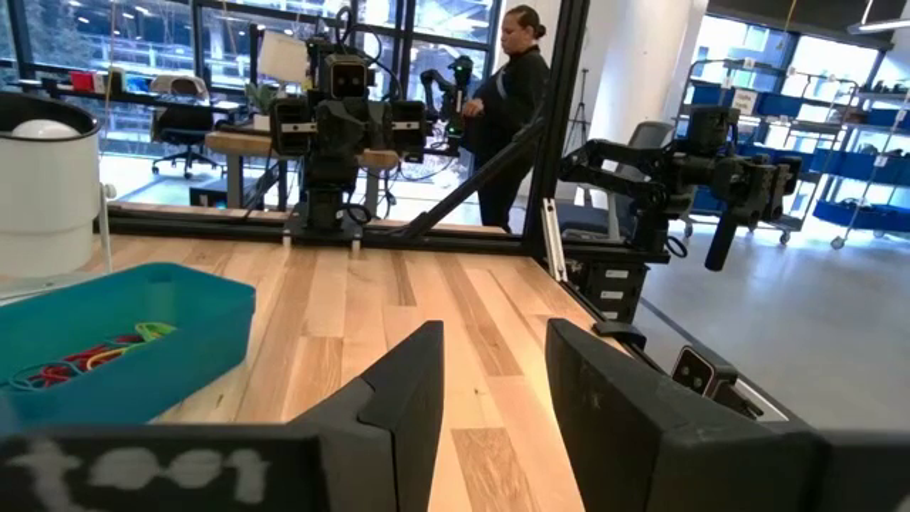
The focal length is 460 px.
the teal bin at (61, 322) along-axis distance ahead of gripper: 0.24 metres
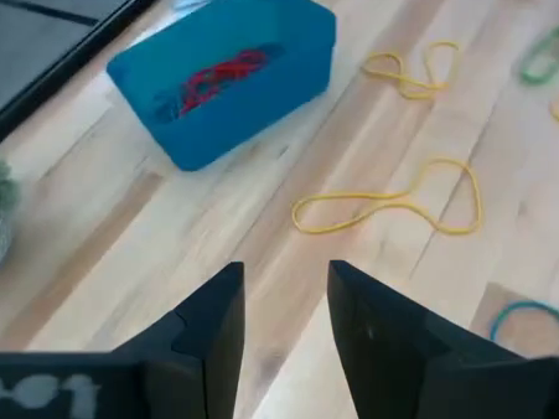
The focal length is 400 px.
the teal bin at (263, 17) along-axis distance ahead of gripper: 0.35 metres
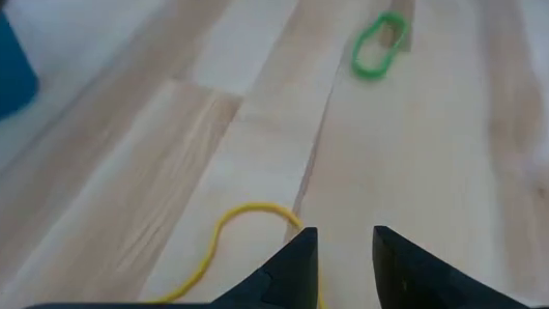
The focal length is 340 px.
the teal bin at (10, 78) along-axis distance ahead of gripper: 0.06 metres
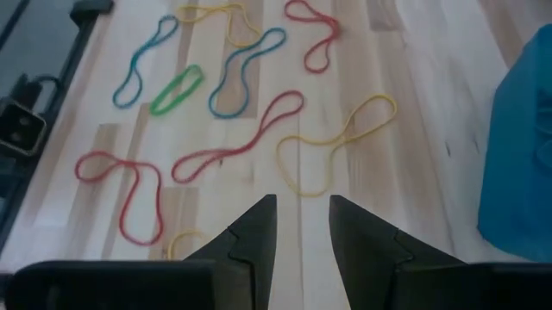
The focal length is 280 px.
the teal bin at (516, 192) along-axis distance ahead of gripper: 0.07 metres
